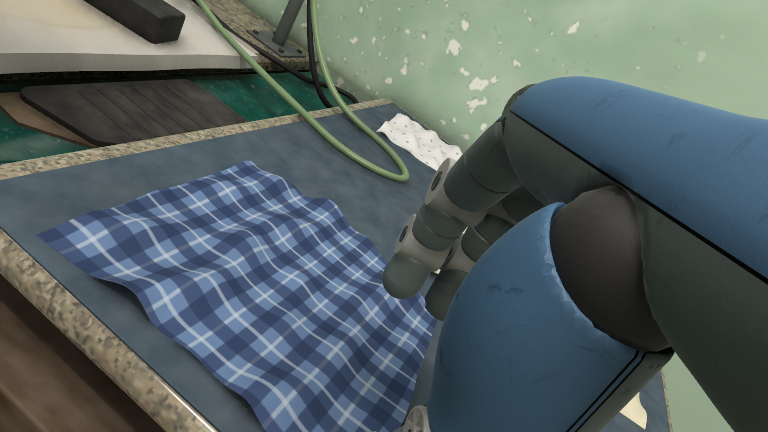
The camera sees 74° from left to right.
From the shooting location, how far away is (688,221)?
91 mm

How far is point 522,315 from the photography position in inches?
4.54

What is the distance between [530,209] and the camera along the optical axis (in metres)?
0.250

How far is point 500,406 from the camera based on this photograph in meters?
0.122

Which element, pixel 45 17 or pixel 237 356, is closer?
pixel 237 356

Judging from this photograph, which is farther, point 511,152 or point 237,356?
point 237,356

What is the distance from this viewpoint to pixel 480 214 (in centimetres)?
25.4

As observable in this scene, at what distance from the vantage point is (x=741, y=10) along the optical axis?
76.9 centimetres

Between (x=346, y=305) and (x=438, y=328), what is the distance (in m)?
0.102

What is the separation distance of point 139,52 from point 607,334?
0.665 metres

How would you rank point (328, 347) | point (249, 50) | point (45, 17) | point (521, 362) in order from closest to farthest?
point (521, 362), point (328, 347), point (45, 17), point (249, 50)

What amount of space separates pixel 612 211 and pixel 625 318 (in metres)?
0.022

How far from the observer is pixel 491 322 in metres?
0.121

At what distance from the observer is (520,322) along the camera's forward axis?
0.115 metres

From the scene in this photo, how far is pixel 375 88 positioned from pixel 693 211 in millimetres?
978

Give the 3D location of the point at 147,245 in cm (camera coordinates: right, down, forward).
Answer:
(-17.3, 2.2, 37.6)

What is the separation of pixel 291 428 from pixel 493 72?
77.3 centimetres

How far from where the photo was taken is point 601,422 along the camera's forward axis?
12.1cm

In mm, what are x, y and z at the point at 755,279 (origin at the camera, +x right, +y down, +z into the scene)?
(55, 9, 76)

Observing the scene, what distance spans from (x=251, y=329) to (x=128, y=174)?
0.592 ft

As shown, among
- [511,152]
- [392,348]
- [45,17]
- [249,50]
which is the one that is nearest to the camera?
[511,152]

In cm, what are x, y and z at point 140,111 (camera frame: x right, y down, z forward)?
(-28.0, -12.0, 59.1)

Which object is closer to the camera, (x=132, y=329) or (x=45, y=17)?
(x=132, y=329)
